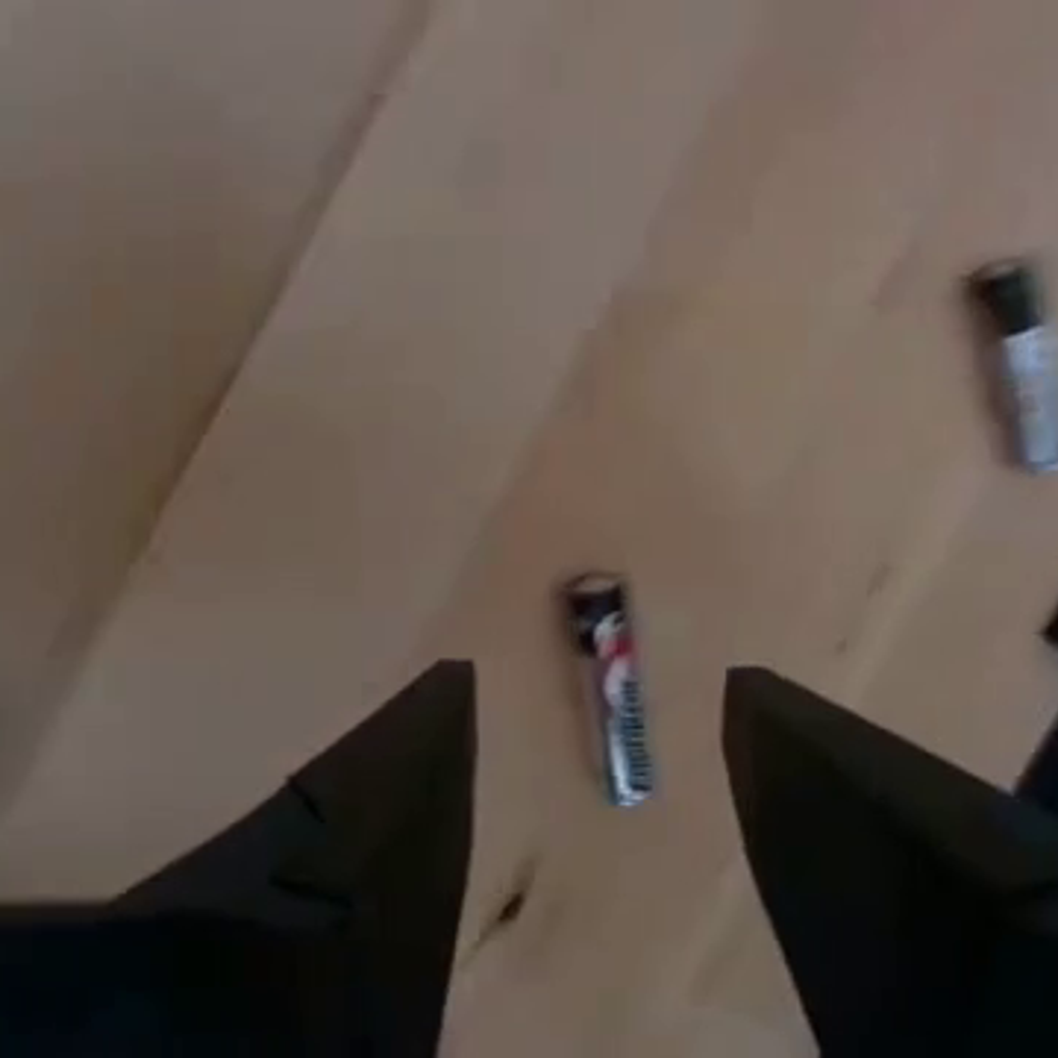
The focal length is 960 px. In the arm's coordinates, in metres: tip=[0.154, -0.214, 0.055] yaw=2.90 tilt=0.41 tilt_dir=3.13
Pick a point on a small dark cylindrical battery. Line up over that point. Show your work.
Small dark cylindrical battery: at (598, 589)
Going straight down, the gripper lands at: (431, 568)
Offset right in the image ≈ 0.030 m
Offset up in the image ≈ -0.006 m
Image right, in the arm's axes = (cos(yaw), sin(yaw)) = (cos(2.90), sin(2.90)) = (-0.971, 0.239)
Image up, in the arm's axes = (-sin(yaw), cos(yaw)) = (-0.239, -0.971)
Move = offset right × image right + offset up × image up = 0.030 × (-0.971, 0.239) + (-0.006) × (-0.239, -0.971) = (-0.028, 0.013) m
New position = tip + move = (0.154, -0.214) + (-0.028, 0.013) = (0.126, -0.201) m
Length of the move = √((-0.028)² + 0.013²) = 0.031 m
Lined up before moving (within 0.02 m)? 0.031 ≥ 0.02, so no
